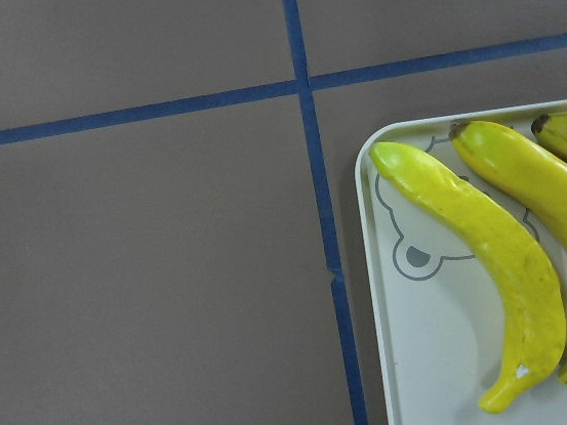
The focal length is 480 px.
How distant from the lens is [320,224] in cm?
33.9

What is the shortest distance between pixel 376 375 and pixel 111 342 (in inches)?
7.49

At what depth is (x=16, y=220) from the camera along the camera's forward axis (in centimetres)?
33.4

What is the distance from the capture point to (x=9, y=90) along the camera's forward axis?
331 mm

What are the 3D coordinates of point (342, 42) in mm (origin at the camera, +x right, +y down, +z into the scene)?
(42, -119, 333)

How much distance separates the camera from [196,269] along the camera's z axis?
1.109ft

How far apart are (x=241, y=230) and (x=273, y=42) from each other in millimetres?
135

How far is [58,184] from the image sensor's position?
334 millimetres

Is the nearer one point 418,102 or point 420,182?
point 420,182

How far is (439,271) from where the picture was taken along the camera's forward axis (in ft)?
1.118

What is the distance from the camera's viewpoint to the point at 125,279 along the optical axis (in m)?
0.337

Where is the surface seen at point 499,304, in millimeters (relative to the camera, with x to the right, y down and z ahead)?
(152, 65, 343)

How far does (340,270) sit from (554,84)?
19.9 centimetres

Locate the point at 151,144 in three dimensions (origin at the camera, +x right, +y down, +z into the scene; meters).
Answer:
(-0.094, -0.048, 0.334)

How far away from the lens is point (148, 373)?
0.340 metres

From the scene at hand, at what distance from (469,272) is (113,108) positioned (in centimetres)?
27.7

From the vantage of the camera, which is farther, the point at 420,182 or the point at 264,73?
the point at 264,73

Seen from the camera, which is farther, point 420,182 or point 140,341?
point 140,341

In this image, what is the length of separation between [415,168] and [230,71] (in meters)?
0.144

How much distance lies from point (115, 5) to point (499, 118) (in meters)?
0.279

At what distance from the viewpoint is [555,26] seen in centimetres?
33.6
